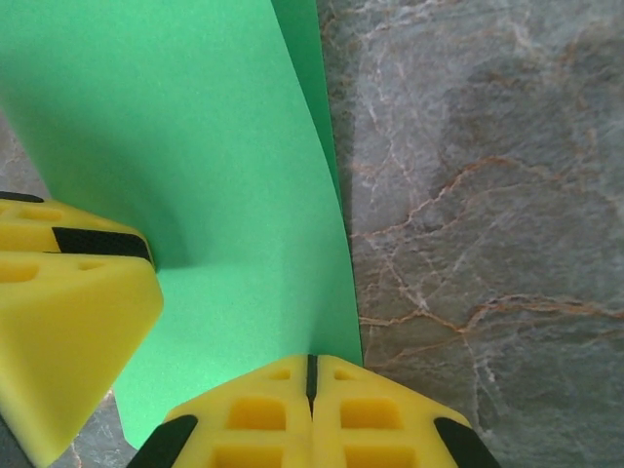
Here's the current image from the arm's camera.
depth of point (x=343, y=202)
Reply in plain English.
By my estimate, point (x=343, y=202) is 8.0 cm from the camera.
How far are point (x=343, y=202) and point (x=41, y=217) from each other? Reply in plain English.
A string stretched from point (x=343, y=202) to point (x=41, y=217) would measure 8.6 cm.
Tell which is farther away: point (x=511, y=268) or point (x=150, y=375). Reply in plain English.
Between point (x=511, y=268) and point (x=150, y=375), the greater distance from the camera belongs to point (x=150, y=375).
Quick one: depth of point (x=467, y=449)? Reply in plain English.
The depth at point (x=467, y=449) is 5.5 cm.
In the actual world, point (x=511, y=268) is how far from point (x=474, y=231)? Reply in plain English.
Measured point to point, point (x=511, y=268) and point (x=474, y=231) are 0.9 cm apart.
